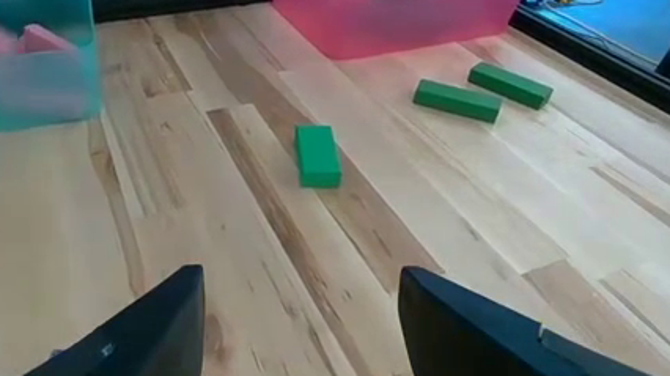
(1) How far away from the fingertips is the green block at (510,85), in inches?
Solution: 17.7
